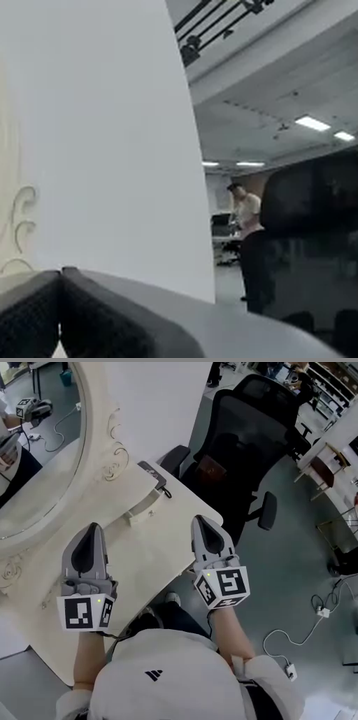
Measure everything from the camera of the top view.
[request] Give me the depth of the point at (143,74).
A. 67.5 centimetres
B. 37.6 centimetres
[reply] A
[request] What's the distance from my viewpoint to the point at (105,325)?
A. 14.5 centimetres
B. 8.3 centimetres
[reply] B
[request] Which is closer to where the photo was taken from, the point at (54,59) or the point at (293,221)?
A. the point at (293,221)
B. the point at (54,59)
[reply] B
[request] does the point at (151,168) sit further than 30 centimetres away from the lens
A. Yes
B. No
[reply] A
[request] what is distance of the point at (95,67) to the camera
A. 119.4 centimetres
B. 55.3 centimetres
[reply] B
[request] dist the point at (105,325) to the point at (293,221)?
A. 125.1 centimetres
B. 78.4 centimetres
C. 199.4 centimetres
[reply] B
[request] How far away does the point at (151,305) sit from the point where this was shot?
A. 8.7 centimetres
B. 5.2 centimetres
C. 3.1 centimetres
D. 14.6 centimetres
[reply] A
[request] The point at (151,305) to the point at (143,74), how far?
A. 117.7 centimetres
B. 67.7 centimetres
[reply] B
